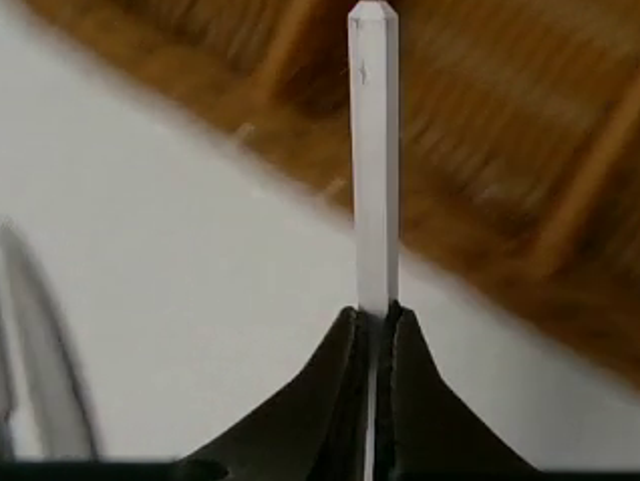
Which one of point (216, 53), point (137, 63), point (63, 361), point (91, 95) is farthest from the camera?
point (63, 361)

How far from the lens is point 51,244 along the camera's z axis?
12.30 inches

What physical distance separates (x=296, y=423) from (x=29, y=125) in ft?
0.82

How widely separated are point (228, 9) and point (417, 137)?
7.6cm

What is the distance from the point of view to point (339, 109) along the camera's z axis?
226 millimetres

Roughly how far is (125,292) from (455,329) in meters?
0.12

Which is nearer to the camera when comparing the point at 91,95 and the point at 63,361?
the point at 91,95

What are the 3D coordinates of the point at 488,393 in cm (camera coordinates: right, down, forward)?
(5.9, 5.3, 27.1)

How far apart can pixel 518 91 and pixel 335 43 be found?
0.203 ft

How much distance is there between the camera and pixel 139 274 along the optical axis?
0.995 ft

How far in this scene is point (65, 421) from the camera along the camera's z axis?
32.2 centimetres

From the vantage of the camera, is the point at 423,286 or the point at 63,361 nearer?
the point at 423,286

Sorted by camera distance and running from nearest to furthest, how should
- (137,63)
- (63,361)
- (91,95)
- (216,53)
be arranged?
(137,63) → (216,53) → (91,95) → (63,361)

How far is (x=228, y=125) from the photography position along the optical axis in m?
0.22

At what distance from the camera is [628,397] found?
10.08 inches

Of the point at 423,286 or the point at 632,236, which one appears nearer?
the point at 632,236

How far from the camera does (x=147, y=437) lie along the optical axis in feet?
1.03

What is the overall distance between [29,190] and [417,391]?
246 mm

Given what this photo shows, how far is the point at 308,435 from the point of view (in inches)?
3.43

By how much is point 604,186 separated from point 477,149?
0.04 meters

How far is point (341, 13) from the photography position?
0.22m

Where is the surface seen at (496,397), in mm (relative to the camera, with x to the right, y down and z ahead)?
(62, 55, 270)

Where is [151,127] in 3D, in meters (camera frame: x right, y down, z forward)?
(-0.060, -0.041, 0.293)
